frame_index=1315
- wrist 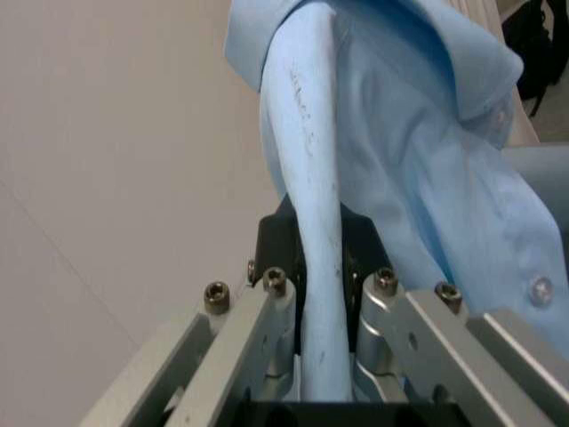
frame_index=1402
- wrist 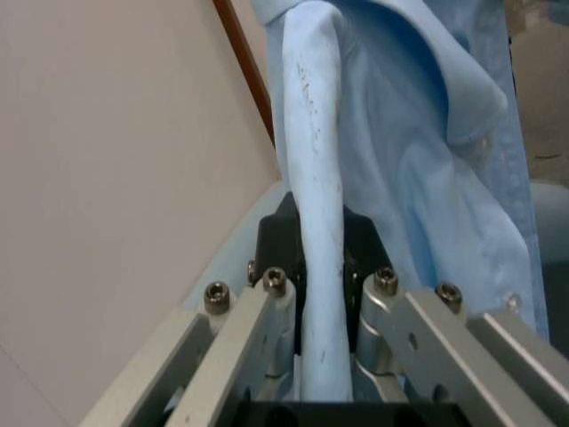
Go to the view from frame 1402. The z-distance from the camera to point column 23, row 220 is 16.1 inches.
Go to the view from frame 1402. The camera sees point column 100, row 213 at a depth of 19.1 inches.
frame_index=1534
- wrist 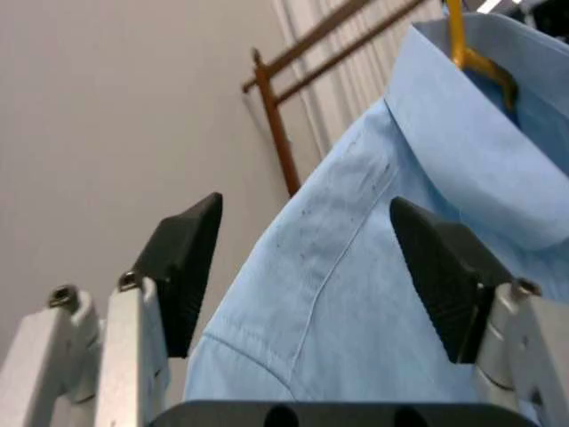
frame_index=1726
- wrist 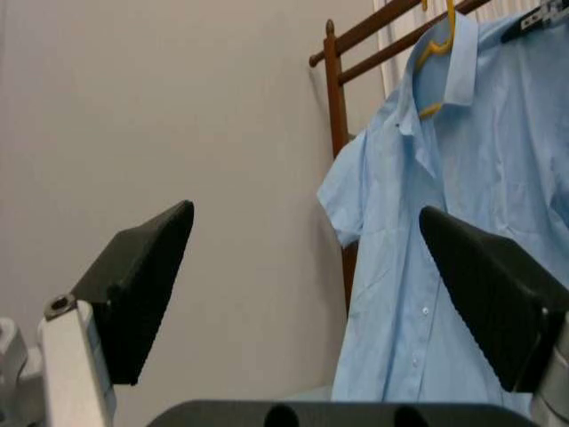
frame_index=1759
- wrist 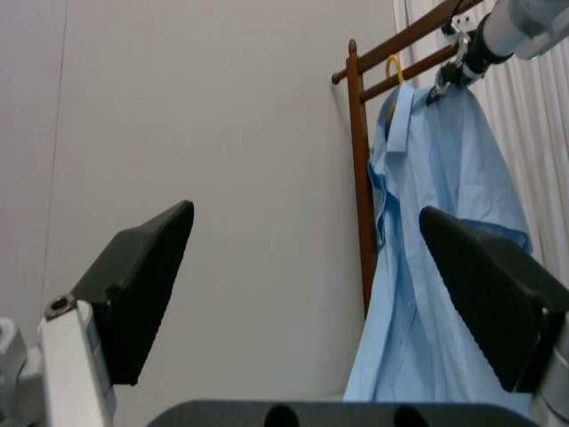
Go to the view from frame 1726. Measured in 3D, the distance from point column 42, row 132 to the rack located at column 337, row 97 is 27.9 inches.
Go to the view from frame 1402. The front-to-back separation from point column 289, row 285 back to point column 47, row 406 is 12.2 inches.
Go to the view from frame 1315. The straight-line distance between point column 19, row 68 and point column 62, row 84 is 2.1 inches.
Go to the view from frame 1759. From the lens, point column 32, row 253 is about 15.9 inches away.
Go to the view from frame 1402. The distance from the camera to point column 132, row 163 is 21.7 inches.
